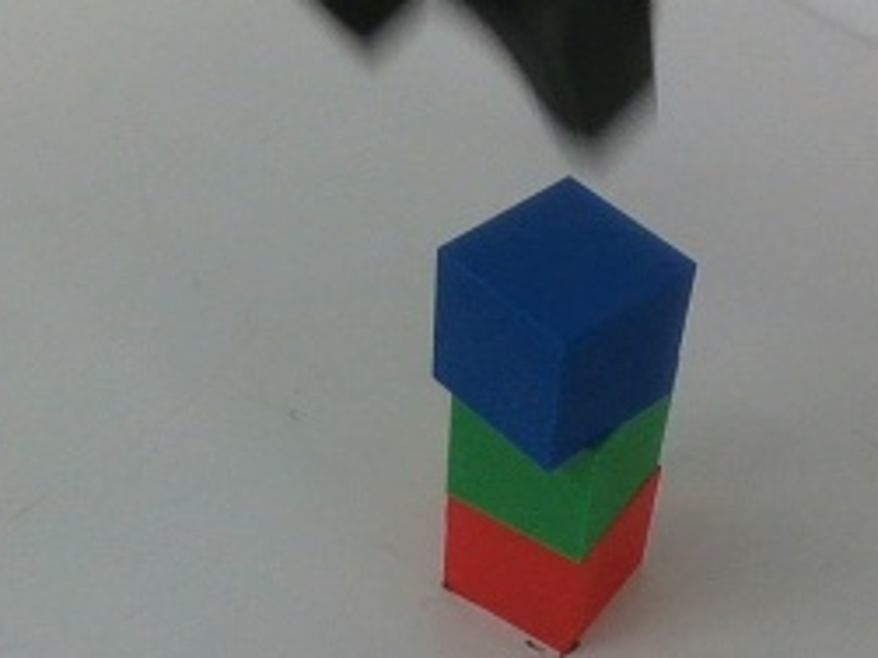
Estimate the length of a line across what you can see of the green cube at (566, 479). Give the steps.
True span: about 6.0 cm
Edges: (449, 479), (645, 479)
Apparent span = 645 - 449 = 196 px
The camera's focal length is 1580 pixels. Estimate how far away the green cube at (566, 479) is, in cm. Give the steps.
Depth = focal length * true span / apparent span = 1580 * 6.0 / 196 = 48.4 cm
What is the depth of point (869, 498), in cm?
56.7
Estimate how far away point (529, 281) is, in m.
0.421
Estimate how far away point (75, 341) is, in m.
0.617
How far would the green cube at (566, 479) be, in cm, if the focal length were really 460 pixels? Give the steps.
Depth = focal length * true span / apparent span = 460 * 6.0 / 196 = 14.1 cm
